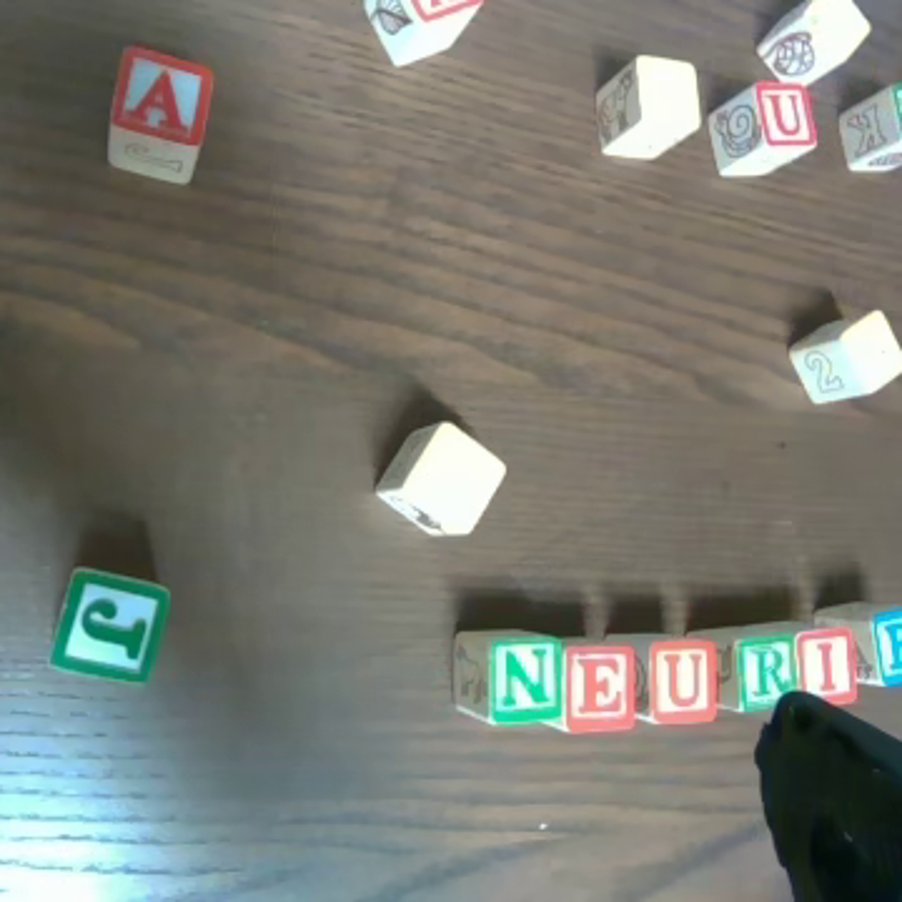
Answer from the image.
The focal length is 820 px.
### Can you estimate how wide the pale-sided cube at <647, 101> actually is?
4.2 centimetres

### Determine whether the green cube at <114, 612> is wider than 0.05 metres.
nope

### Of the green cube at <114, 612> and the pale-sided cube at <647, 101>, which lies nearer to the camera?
the green cube

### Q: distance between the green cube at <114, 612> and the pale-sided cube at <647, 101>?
28.7 centimetres

